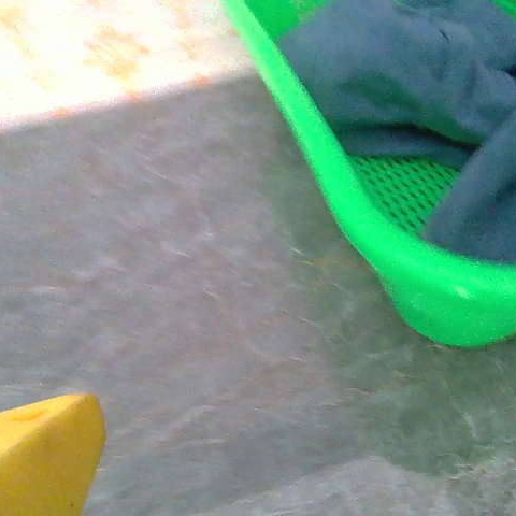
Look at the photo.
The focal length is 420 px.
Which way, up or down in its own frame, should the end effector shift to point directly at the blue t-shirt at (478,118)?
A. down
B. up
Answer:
B
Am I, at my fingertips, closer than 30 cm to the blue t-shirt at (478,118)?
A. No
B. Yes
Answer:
B
